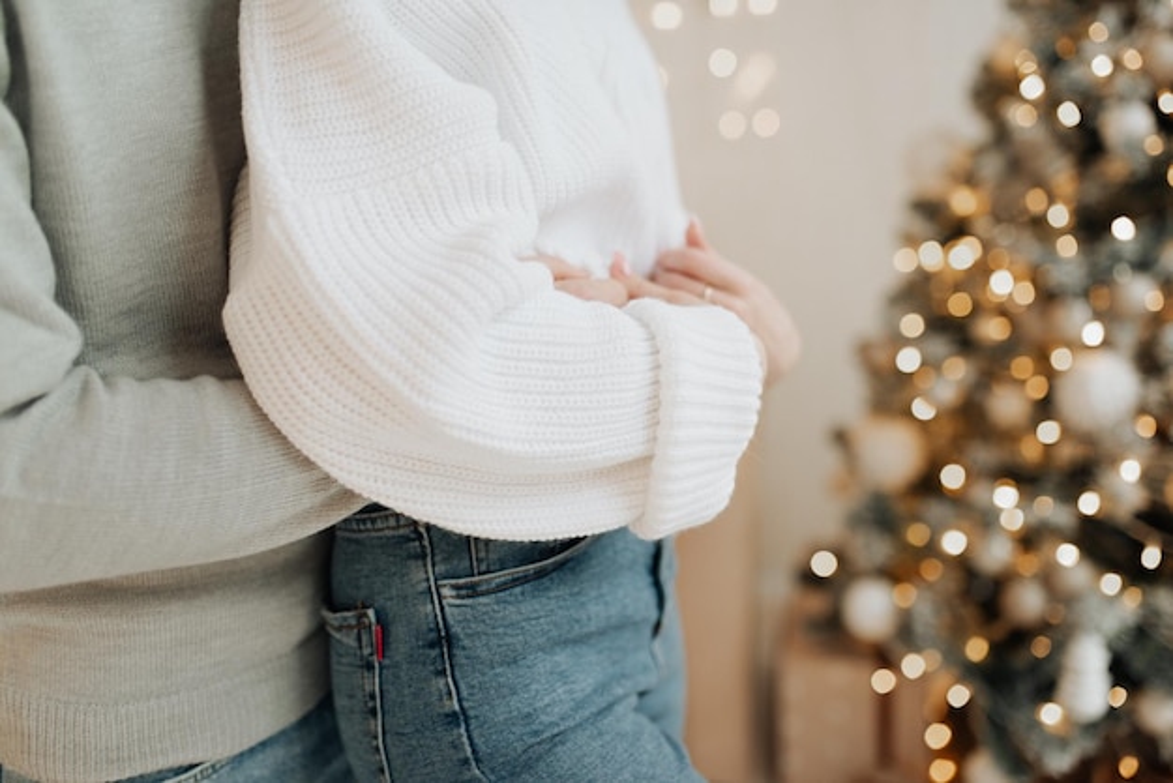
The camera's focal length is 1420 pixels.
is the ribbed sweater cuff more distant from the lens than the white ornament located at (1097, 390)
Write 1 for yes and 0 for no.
0
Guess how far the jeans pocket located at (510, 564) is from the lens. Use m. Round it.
approximately 0.87 meters
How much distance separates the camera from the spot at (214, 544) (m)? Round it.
approximately 0.77 meters
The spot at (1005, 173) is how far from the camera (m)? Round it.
approximately 1.60 meters
